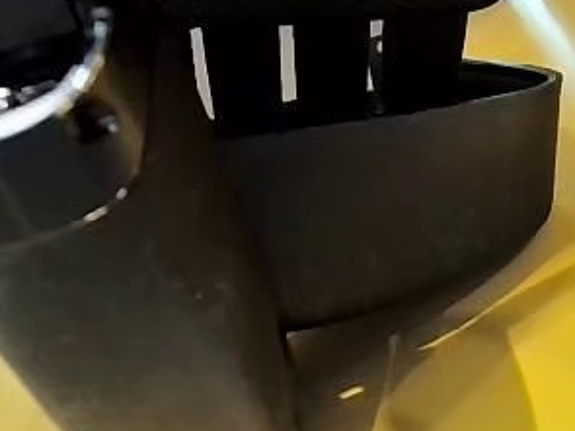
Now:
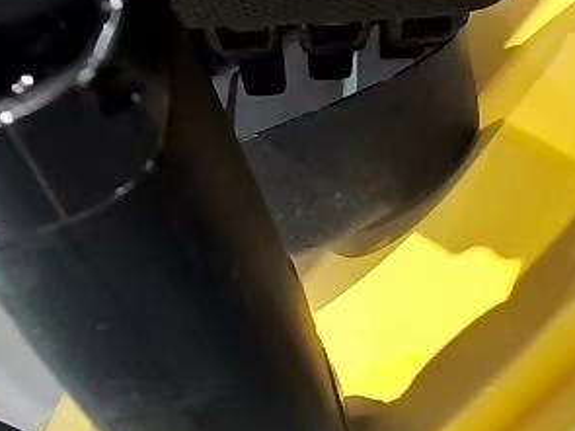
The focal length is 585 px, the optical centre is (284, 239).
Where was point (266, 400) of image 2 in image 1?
on the gripper
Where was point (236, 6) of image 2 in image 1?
on the gripper
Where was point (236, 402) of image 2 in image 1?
on the gripper
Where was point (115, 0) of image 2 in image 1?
on the gripper
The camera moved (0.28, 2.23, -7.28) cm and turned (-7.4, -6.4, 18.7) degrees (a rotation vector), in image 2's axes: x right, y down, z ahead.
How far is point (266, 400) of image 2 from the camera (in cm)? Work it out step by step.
In image 1: it moves with the camera, so can't triangulate
Depth by eye ≈ 6.8 cm
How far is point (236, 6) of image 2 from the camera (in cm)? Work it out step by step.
In image 1: it moves with the camera, so can't triangulate
Depth by eye ≈ 5.9 cm
